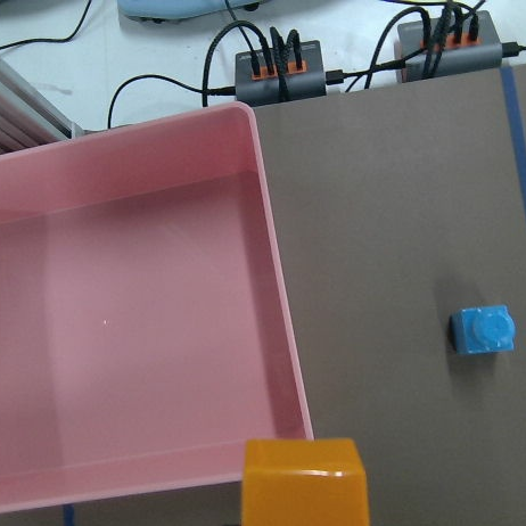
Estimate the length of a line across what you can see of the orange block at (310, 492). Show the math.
Real size ~ 3.3 cm
Edges: (241, 492), (368, 492)
Size in the image = 368 - 241 = 127 px
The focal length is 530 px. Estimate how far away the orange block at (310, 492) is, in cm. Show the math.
Distance from the camera = focal length * real size / size in the image = 530 * 3.3 / 127 = 13.8 cm
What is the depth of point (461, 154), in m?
0.43
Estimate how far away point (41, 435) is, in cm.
44.0
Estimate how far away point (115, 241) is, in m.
0.46
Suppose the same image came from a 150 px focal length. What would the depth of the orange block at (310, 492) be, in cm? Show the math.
Distance from the camera = focal length * real size / size in the image = 150 * 3.3 / 127 = 3.9 cm
